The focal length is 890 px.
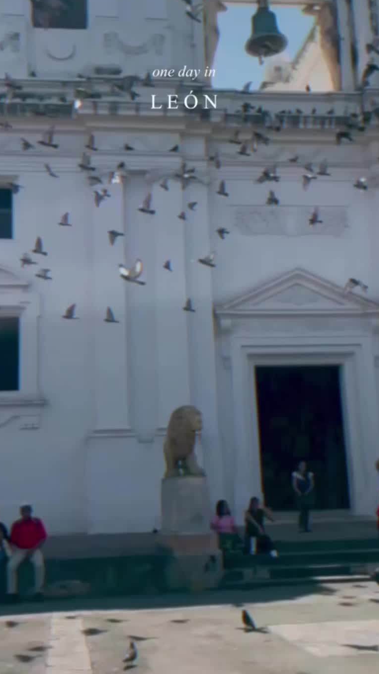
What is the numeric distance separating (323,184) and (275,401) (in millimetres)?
4522

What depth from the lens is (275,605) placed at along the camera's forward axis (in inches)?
382

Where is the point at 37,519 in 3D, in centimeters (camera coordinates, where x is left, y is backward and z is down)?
(204, -1203, 244)

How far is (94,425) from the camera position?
15.9 metres

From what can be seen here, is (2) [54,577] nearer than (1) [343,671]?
No

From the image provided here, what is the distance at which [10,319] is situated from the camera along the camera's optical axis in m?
16.5

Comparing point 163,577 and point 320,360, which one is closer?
point 163,577

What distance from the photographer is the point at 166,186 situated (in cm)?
1674

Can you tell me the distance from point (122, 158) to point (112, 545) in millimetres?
7361

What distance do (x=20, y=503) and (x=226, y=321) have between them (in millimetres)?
5028

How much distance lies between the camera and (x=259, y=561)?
12.3 meters

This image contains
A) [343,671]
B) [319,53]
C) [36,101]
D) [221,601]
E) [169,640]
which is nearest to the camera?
[343,671]

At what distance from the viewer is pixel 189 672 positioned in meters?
6.42

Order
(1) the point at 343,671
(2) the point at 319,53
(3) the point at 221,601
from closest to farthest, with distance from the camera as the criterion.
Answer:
(1) the point at 343,671 < (3) the point at 221,601 < (2) the point at 319,53

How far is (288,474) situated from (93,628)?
9411mm

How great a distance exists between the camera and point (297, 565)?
40.7 ft

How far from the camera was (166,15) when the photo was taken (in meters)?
17.5

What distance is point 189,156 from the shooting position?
17.3 metres

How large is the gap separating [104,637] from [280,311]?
32.6 feet

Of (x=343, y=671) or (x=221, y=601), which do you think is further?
(x=221, y=601)

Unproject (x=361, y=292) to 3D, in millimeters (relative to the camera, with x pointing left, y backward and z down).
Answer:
(-3416, -17545, -888)

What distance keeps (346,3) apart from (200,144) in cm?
481

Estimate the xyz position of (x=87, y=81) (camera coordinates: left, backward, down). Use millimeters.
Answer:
(1975, -16880, -4935)
